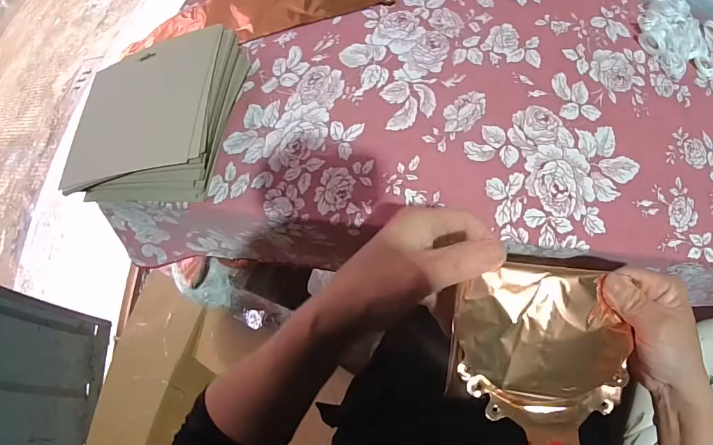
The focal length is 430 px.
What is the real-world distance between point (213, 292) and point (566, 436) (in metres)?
0.65

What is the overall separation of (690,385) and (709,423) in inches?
1.96

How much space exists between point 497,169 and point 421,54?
15.4 cm

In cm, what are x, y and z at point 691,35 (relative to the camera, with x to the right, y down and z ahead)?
(37.1, -22.6, 34.8)

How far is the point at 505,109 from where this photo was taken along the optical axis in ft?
1.24

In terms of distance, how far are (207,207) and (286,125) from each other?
0.368ft

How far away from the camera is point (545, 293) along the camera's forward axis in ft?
0.92

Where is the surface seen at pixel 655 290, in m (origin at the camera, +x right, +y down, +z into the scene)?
(0.218, 0.051, 0.258)

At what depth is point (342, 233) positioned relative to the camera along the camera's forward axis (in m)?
0.39

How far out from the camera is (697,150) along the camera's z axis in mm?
324

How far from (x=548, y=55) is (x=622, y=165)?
144 mm

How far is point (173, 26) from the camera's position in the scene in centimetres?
52.4

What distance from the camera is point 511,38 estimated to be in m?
0.41

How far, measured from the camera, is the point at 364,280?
266 millimetres

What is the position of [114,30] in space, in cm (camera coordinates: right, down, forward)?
(-175.2, -129.0, 242.2)

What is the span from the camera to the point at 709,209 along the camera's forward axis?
0.995 ft

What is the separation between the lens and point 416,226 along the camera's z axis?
0.923 ft
